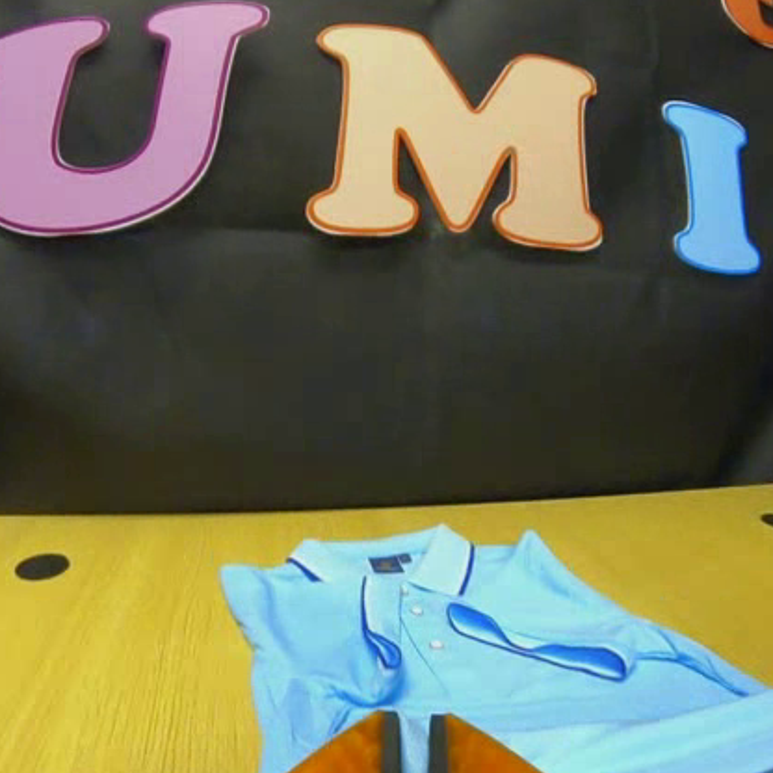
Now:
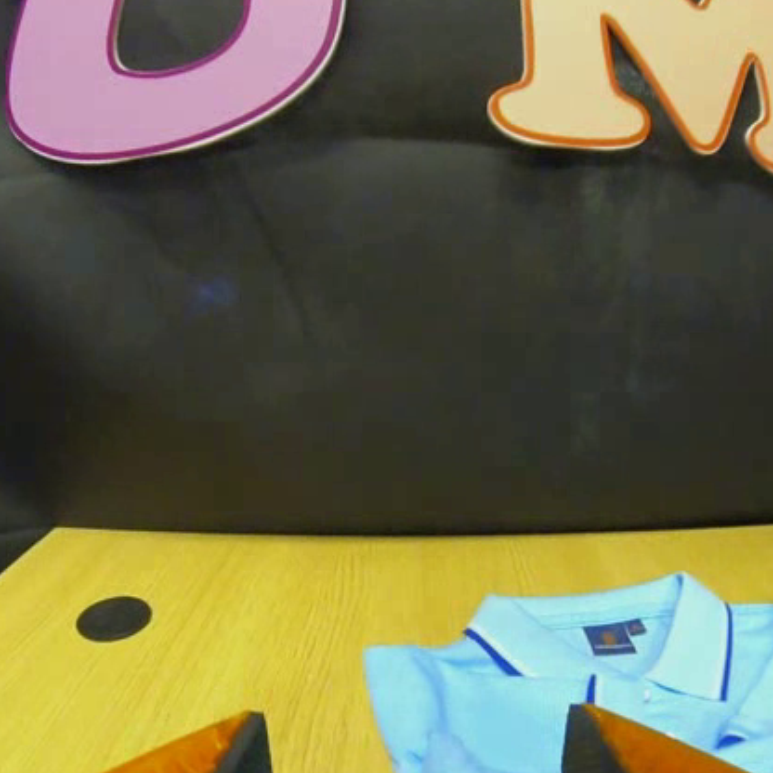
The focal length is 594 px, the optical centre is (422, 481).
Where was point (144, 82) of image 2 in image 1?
[75, 175]
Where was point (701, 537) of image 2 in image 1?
[468, 509]
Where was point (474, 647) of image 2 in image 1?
[294, 568]
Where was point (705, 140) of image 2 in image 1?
[459, 221]
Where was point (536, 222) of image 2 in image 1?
[336, 287]
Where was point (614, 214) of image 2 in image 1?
[393, 275]
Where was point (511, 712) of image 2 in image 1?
[315, 605]
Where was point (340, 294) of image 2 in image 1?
[201, 339]
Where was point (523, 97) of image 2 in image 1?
[330, 200]
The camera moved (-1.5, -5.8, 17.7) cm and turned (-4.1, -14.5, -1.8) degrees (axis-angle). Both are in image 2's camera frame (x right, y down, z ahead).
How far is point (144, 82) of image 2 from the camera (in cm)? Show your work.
Match in image 1: (75, 175)
Lens distortion: too large to triangulate
Depth ≈ 28.9 cm
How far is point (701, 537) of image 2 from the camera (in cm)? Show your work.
Match in image 1: (468, 509)
Lens distortion: too large to triangulate
Depth ≈ 43.1 cm
